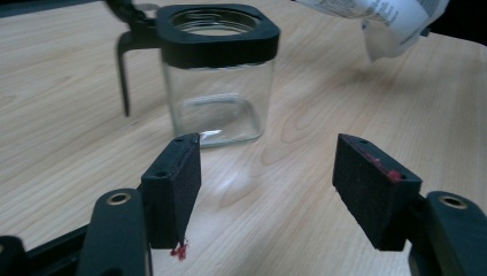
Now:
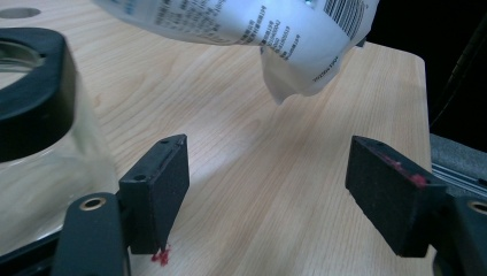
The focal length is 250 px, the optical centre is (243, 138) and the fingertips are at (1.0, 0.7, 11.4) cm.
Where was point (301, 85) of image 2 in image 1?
[390, 47]
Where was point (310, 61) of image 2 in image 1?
[401, 29]
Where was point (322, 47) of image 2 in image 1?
[410, 20]
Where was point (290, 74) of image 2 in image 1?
[386, 38]
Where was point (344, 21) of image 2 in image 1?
[426, 4]
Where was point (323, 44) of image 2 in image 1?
[411, 18]
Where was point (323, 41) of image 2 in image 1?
[411, 17]
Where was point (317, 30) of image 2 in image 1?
[409, 9]
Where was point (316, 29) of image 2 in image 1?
[408, 8]
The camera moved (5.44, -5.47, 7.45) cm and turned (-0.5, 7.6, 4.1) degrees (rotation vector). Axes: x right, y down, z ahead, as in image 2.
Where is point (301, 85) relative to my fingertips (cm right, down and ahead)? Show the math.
Same point in image 1: (390, 47)
Lens distortion: small
Without the rotation = (390, 47) rotated by (0.5, -7.6, -4.1) degrees = (342, 42)
Parallax in y = 42 − 85 = -43 px
Pixels from centre = 42 − 138 = -96 px
Depth = (focal length × move down − pixels from centre × move ahead) / parallax = (250 × (-5.47) − (-96) × 7.45) / (-43) = (-1367.5 − (-715.2)) / (-43) = -652.3 / (-43) = 15.2 cm
Right of the camera = (x − centre x) × depth / focal length = (301 − 243) × 15.2 / 250 = 3.5 cm
Down from the camera = (y − centre y) × depth / focal length = (85 − 138) × 15.2 / 250 = -3.2 cm
From the fingertips = (right, down, depth) − fingertips = (3.5, -3.2, 15.2) − (1.0, 0.7, 11.4) = (2.5, -3.9, 3.8) cm
Between the fingers? no
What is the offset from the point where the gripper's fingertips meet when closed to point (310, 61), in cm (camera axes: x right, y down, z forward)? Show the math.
Same point in image 1: (401, 29)
Lens distortion: small
Without the rotation = (401, 29) rotated by (0.5, -7.6, -4.1) degrees = (351, 25)
Parallax in x = 351 − 310 = 41 px
Pixels from centre = 351 − 243 = 108 px
Depth = (focal length × move right − pixels from centre × move ahead) / parallax = (250 × 5.44 − 108 × 7.45) / 41 = (1360 − 804.6) / 41 = 555.4 / 41 = 13.5 cm
Right of the camera = (x − centre x) × depth / focal length = (310 − 243) × 13.5 / 250 = 3.6 cm
Down from the camera = (y − centre y) × depth / focal length = (61 − 138) × 13.5 / 250 = -4.2 cm
From the fingertips = (right, down, depth) − fingertips = (3.6, -4.2, 13.5) − (1.0, 0.7, 11.4) = (2.6, -4.9, 2.1) cm
Between the fingers? no
